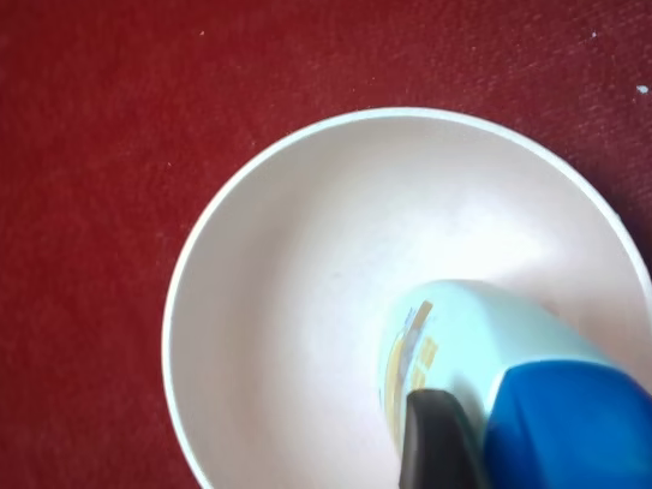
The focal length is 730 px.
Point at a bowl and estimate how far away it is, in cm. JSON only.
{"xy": [369, 206], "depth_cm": 26.1}
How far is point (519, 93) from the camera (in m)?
0.271
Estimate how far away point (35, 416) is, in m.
0.302
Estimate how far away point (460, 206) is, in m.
0.256
